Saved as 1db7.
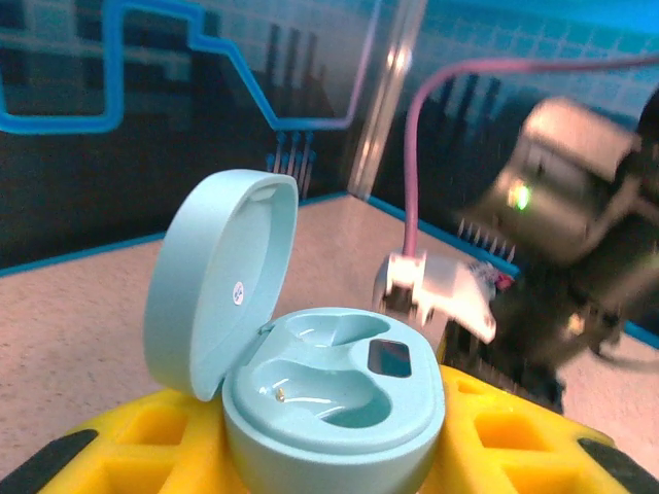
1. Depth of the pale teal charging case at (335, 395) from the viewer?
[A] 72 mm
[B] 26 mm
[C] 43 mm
[A]
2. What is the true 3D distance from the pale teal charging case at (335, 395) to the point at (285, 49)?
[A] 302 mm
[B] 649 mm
[B]
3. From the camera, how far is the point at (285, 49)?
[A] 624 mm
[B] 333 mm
[A]
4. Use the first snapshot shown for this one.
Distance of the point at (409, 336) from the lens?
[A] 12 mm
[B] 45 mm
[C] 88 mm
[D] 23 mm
[C]
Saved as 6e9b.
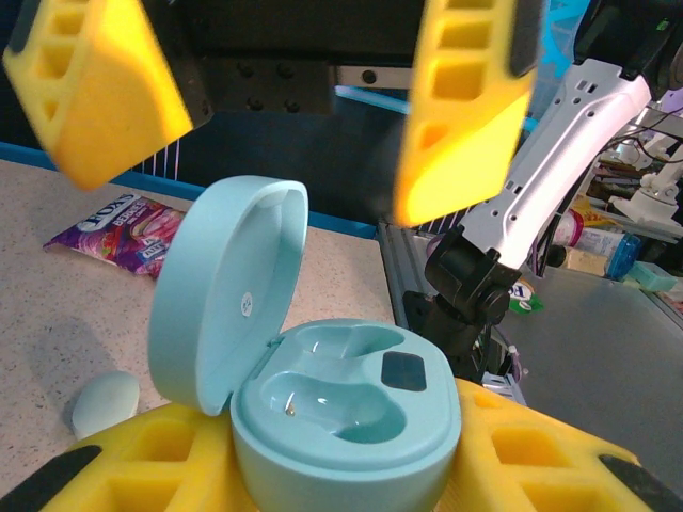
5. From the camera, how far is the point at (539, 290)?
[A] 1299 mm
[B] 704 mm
[B]
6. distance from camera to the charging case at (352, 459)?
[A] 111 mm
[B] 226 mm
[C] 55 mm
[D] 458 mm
[C]
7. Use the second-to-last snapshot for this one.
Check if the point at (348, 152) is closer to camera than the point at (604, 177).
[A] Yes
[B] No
[B]
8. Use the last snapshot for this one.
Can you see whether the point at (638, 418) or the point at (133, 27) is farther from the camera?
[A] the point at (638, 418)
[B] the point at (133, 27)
[A]
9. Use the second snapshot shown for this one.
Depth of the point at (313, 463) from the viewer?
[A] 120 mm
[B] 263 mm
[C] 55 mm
[C]
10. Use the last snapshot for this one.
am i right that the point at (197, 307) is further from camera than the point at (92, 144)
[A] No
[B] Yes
[A]
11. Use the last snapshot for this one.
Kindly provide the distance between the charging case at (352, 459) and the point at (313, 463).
5 mm.
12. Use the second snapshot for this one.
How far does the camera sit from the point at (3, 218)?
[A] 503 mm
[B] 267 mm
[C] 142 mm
[A]
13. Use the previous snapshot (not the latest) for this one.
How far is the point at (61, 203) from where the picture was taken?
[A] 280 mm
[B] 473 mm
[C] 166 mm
[B]
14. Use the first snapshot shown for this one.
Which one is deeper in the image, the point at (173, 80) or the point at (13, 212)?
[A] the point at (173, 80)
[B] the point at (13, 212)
[A]
